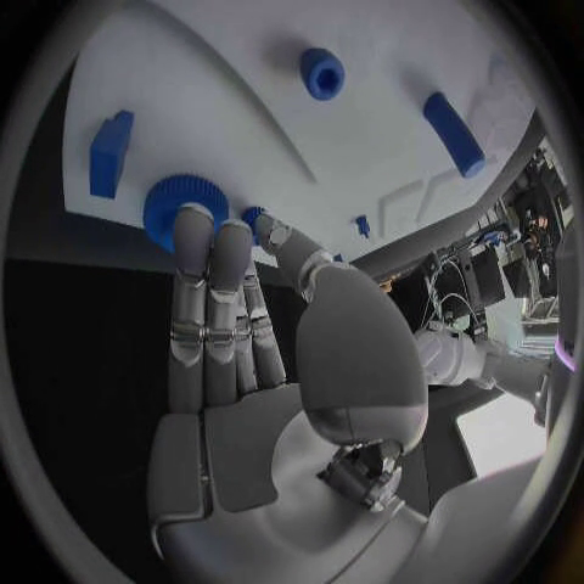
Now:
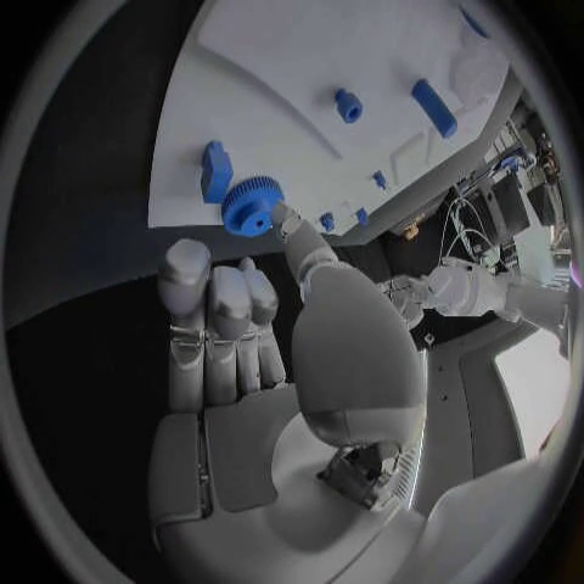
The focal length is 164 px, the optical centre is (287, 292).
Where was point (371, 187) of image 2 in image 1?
[352, 233]
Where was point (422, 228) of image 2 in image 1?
[395, 287]
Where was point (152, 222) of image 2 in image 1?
[68, 203]
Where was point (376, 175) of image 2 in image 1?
[359, 220]
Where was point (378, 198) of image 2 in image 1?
[359, 248]
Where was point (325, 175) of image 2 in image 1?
[291, 200]
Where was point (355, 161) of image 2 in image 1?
[335, 192]
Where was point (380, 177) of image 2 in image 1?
[363, 222]
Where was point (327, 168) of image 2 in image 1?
[295, 191]
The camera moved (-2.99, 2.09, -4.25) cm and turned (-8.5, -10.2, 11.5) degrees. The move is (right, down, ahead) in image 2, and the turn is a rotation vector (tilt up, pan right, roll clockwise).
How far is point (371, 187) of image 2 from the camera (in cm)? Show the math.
Match in image 1: (352, 233)
Lens distortion: too large to triangulate
Depth ≈ 22.2 cm
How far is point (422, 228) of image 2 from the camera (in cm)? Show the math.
Match in image 1: (395, 287)
Lens distortion: too large to triangulate
Depth ≈ 204.1 cm
